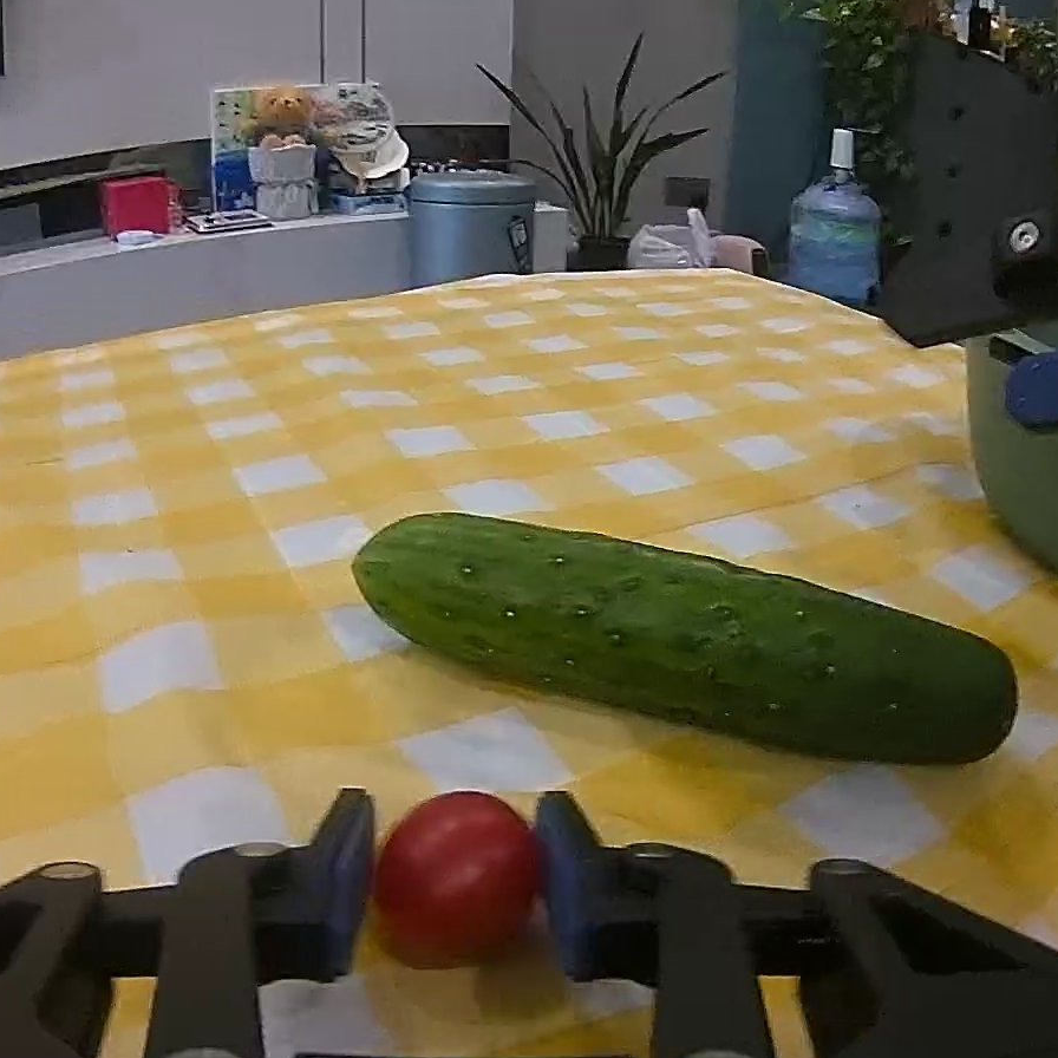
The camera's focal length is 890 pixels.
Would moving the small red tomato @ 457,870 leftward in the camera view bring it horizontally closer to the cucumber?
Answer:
no
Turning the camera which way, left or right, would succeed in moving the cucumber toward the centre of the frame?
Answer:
right
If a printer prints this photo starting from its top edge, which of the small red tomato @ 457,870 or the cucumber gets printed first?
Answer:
the cucumber
